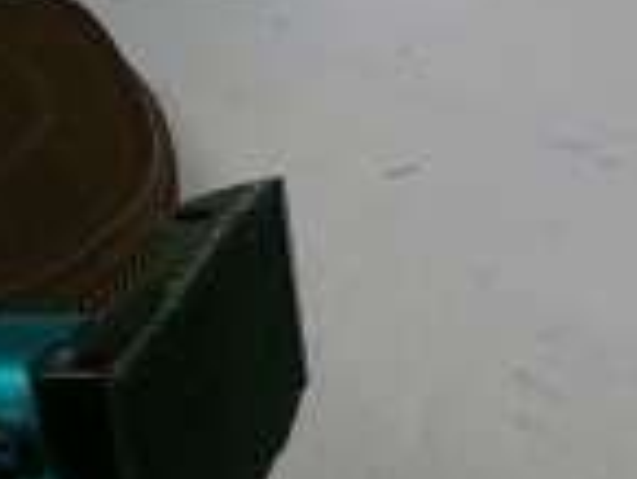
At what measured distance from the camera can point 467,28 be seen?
27.0 centimetres

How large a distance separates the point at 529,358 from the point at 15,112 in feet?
0.386

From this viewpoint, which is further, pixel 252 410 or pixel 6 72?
pixel 6 72

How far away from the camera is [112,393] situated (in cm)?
7.6

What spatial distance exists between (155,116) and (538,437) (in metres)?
0.109

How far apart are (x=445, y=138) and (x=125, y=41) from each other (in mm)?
97

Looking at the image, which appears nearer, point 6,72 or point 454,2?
point 6,72

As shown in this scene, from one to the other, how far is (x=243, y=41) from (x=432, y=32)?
0.052 m

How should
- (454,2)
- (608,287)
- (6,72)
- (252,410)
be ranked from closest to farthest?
(252,410), (608,287), (6,72), (454,2)

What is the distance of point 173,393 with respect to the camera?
8.4 cm

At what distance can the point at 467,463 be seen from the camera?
0.175 meters

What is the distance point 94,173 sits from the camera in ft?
0.662

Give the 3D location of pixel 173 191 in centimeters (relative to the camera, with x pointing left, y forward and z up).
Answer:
(3.0, 22.4, 1.0)

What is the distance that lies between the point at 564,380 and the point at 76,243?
0.311ft

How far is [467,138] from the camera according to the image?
0.238 m

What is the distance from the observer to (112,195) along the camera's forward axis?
0.196 m

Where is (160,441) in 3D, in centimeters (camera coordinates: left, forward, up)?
(1.2, 8.2, -1.6)

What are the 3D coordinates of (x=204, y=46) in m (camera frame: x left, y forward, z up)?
(0.029, 0.277, 0.052)

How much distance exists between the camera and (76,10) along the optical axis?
244 millimetres

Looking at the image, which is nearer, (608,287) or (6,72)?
(608,287)

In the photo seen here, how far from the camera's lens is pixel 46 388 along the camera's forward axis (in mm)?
77

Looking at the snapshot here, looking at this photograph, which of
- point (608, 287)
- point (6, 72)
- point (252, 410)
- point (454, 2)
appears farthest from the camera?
point (454, 2)
